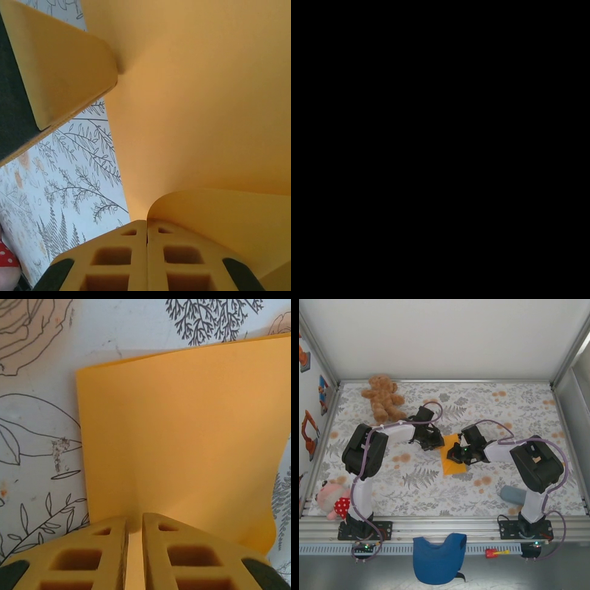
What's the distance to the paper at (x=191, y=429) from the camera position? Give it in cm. 10 centimetres.
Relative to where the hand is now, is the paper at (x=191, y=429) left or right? Right, no doubt.
